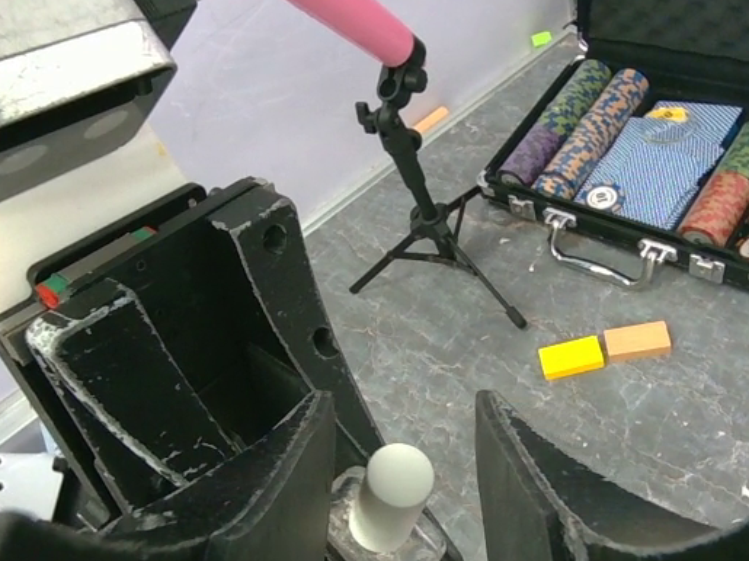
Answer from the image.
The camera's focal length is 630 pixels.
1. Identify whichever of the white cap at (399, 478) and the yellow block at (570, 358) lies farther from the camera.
The yellow block.
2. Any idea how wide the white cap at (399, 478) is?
Approx. 1.4 centimetres.
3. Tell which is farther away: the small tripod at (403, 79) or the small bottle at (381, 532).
The small tripod.
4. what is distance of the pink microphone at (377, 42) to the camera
Approx. 43.7 centimetres.
